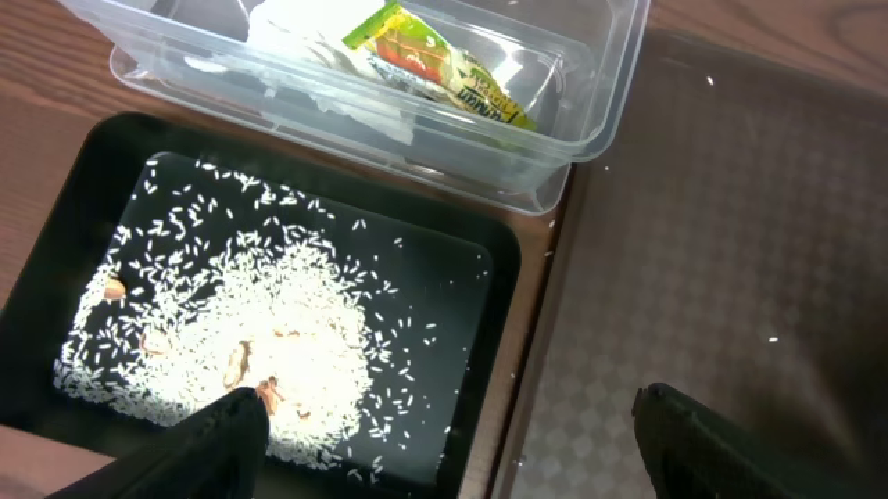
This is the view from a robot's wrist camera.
Question: Relative to the gripper, how far over to the left or right is the black tray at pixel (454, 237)? In cm, please.
Answer: right 0.5 centimeters

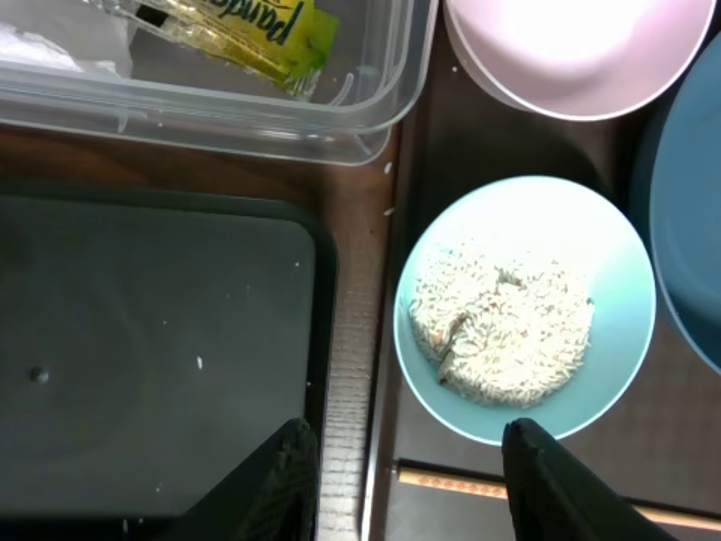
Question: Relative to the gripper, how far over to the left or right is the light-blue bowl at pixel (544, 212)? In cm, please.
Answer: right 6.5 centimeters

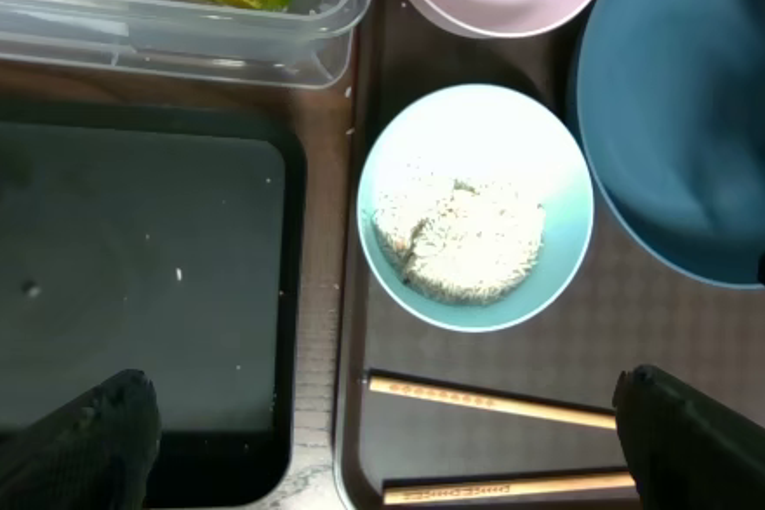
Question: Relative to the gripper, how far over to the left or right is the black tray at pixel (9, 206)? In cm, please.
Answer: left 18.8 centimeters

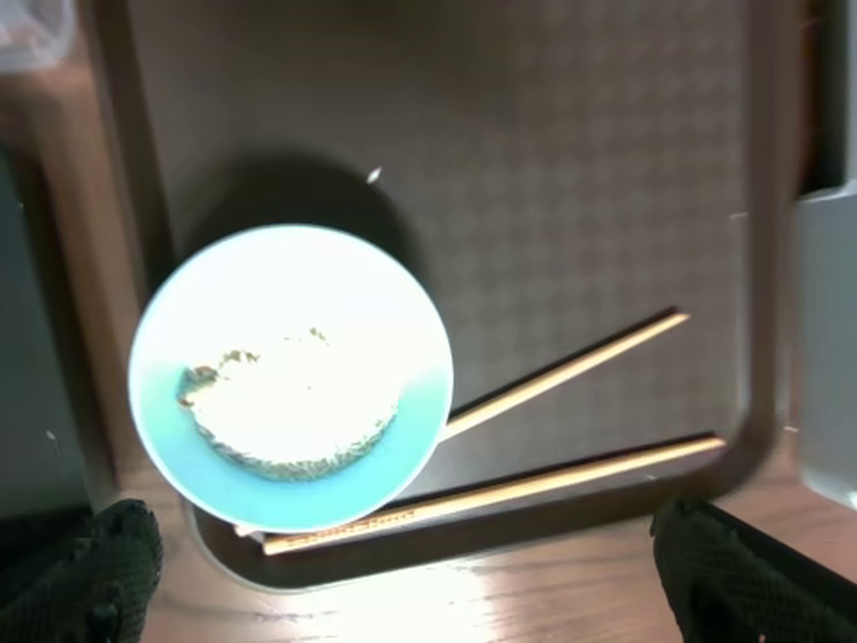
Question: Relative to the gripper, how far over to the left or right is the black tray at pixel (570, 125)? In cm, please.
Answer: right 7.7 centimeters

